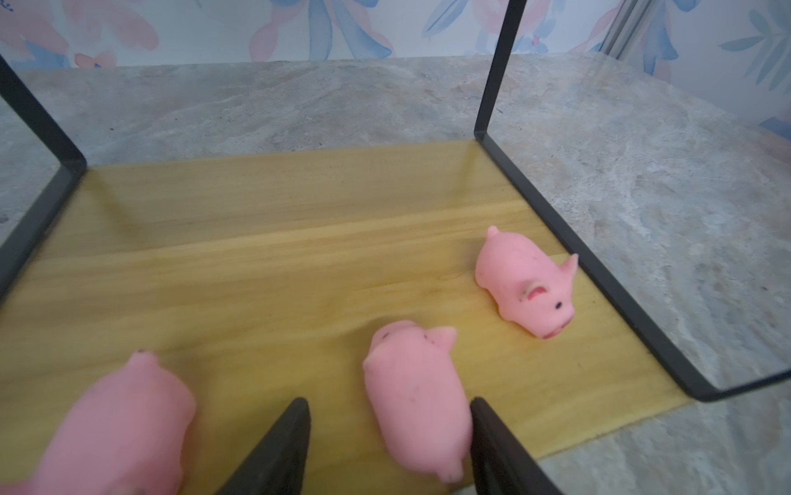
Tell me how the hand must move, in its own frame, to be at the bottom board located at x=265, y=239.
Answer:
6.5 cm left, 2.7 cm up, 7.6 cm forward
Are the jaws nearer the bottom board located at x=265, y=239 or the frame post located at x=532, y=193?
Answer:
the bottom board
